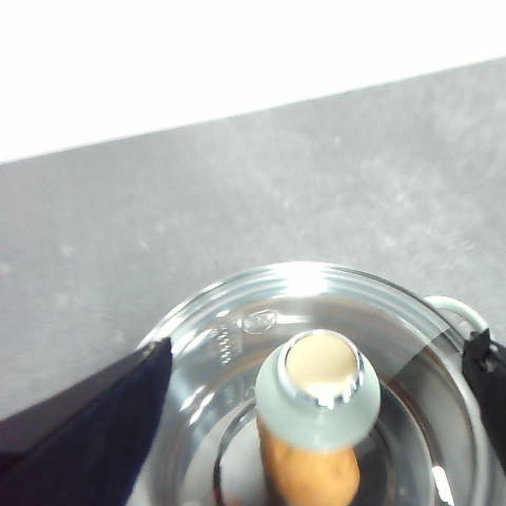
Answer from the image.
Pointing the TCP at the orange-brown potato near column 307, row 475 means moving it in the image down.
Taken left-right from the claw, the orange-brown potato near column 307, row 475 is located 0.8 centimetres to the left.
To line the gripper up with the knob near column 317, row 391 in its own frame, it must move 7.4 centimetres down.
The knob near column 317, row 391 lies ahead of the gripper tips, along the gripper axis, by 8.2 centimetres.
